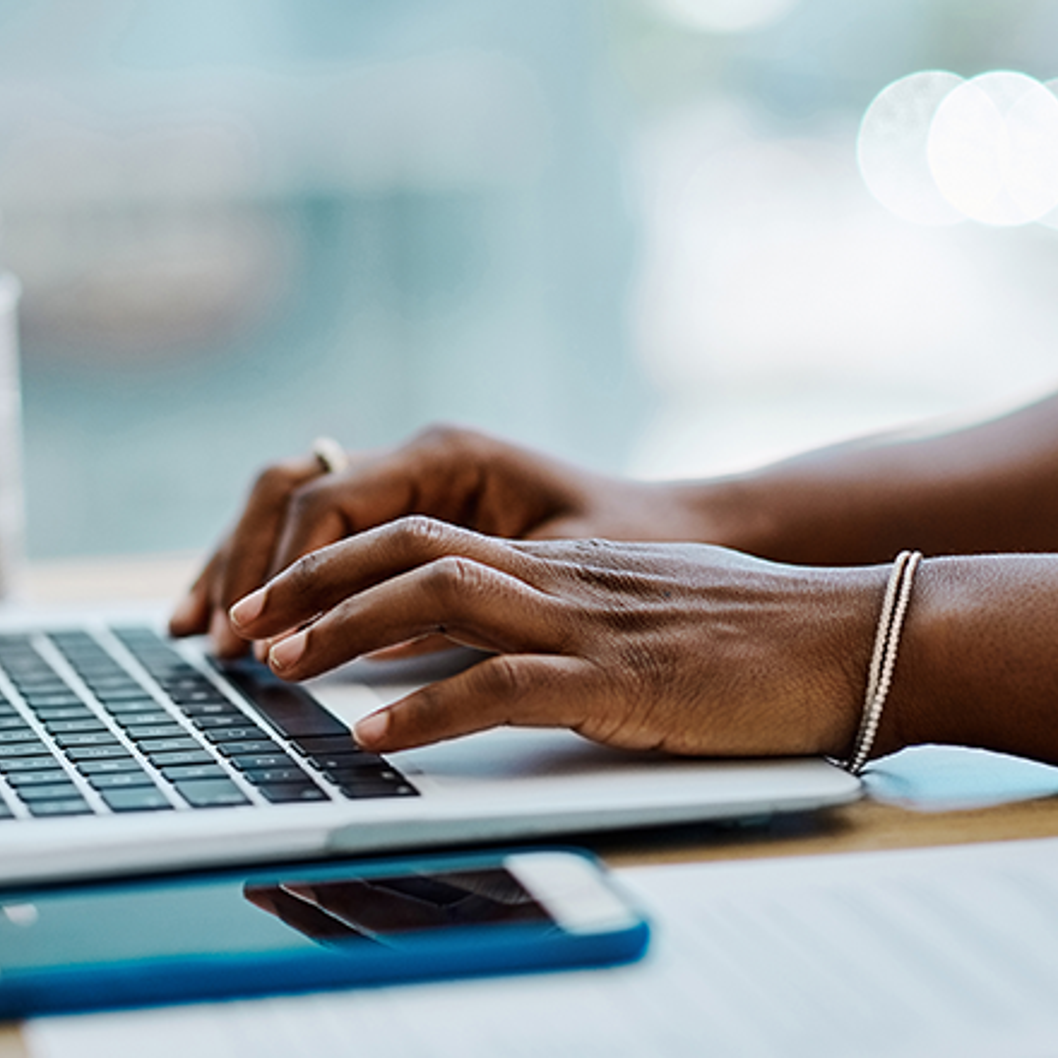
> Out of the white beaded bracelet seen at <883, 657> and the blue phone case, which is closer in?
blue phone case
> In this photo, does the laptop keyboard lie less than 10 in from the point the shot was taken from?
no
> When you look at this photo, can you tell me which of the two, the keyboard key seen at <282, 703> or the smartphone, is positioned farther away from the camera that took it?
keyboard key
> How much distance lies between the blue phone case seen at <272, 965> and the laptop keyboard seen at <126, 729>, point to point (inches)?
5.9
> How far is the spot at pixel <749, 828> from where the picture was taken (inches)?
23.3
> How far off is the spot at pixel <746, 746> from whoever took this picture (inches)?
24.1
